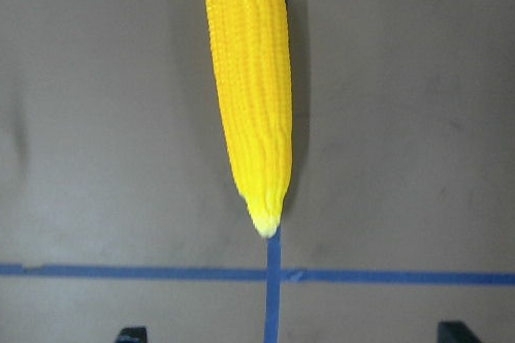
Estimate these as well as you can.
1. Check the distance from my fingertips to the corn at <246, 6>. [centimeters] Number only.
20.1
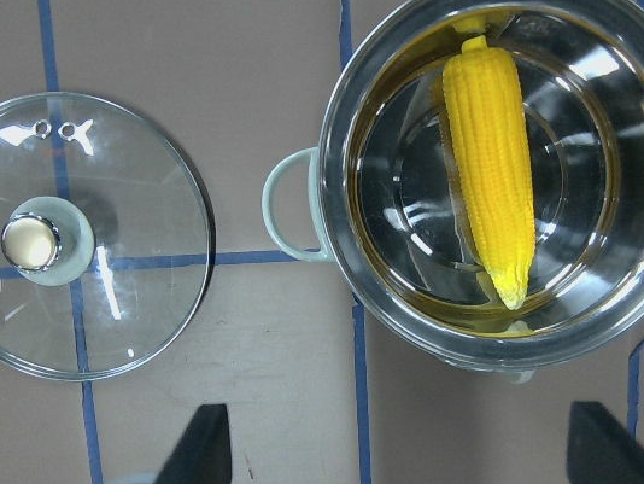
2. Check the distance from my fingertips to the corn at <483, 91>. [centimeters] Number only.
27.5
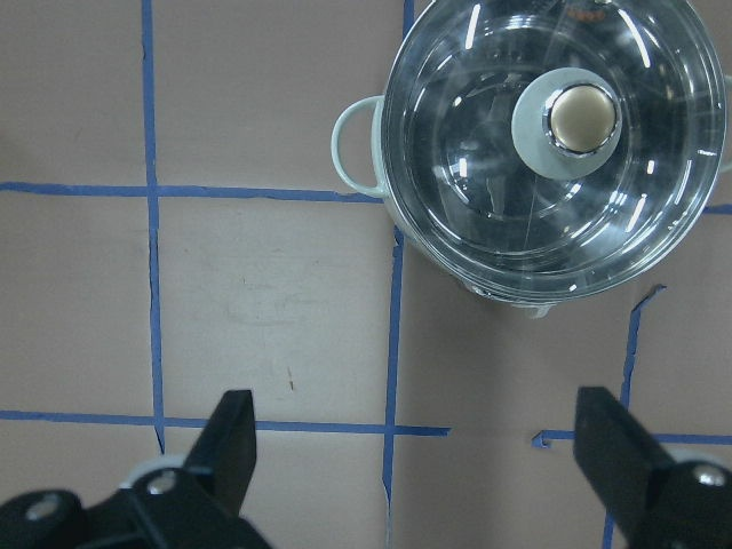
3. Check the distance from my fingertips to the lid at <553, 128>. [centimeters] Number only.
21.7
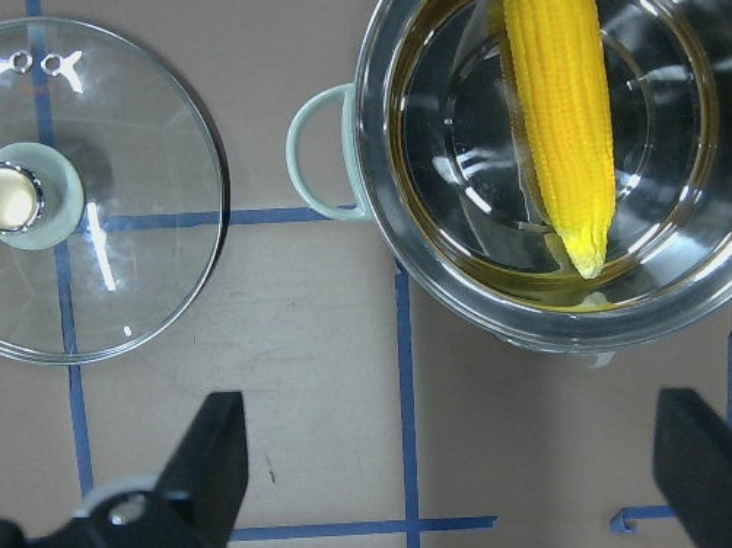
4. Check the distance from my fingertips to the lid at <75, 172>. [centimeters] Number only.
36.5
